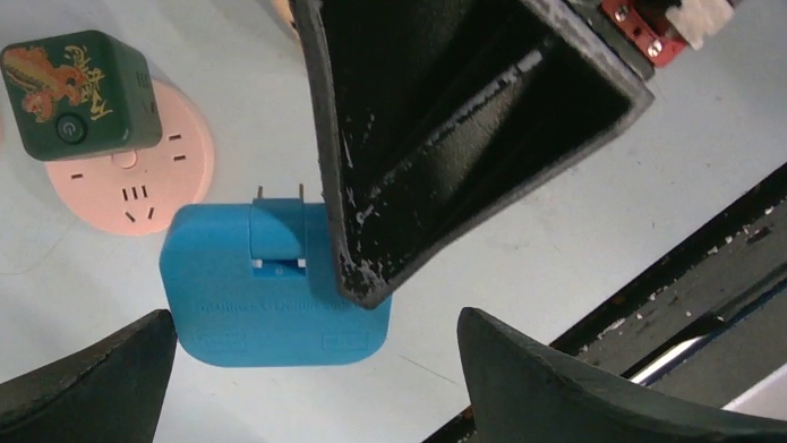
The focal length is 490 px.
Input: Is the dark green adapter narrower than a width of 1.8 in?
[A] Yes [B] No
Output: [B]
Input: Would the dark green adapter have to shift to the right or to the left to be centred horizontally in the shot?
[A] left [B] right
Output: [B]
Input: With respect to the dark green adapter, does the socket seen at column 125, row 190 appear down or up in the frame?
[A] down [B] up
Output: [A]
